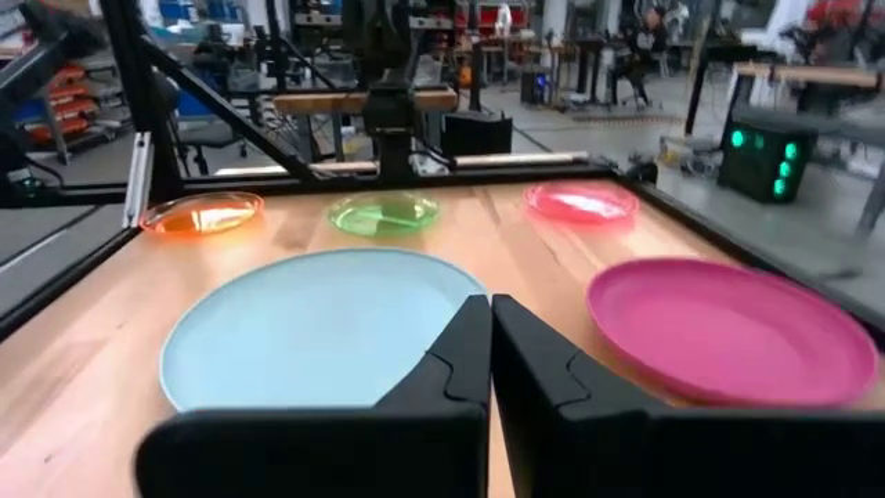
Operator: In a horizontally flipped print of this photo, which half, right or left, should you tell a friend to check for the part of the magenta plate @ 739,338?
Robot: left
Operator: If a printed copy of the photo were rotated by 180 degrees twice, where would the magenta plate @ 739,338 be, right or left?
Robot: right
